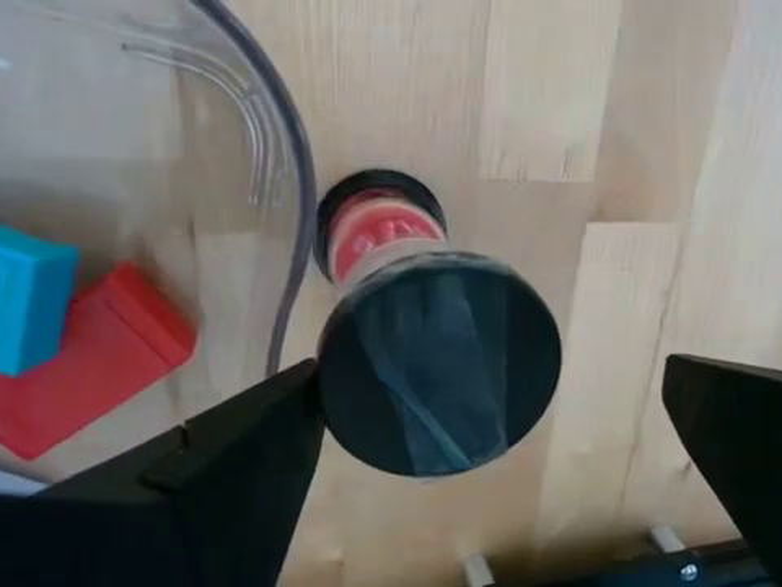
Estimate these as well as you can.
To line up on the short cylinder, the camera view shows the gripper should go up.
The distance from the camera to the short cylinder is 9.6 cm.
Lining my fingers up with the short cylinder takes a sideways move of 1.4 cm to the left.
